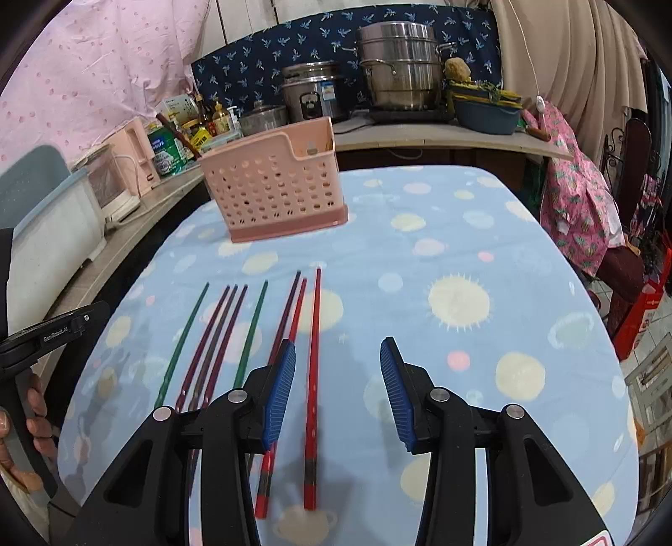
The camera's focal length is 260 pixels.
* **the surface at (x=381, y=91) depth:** 66 centimetres
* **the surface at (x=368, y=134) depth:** 63 centimetres
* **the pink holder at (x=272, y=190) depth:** 32 centimetres
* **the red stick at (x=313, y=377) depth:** 20 centimetres
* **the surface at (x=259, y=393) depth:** 8 centimetres
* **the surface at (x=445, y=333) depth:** 21 centimetres
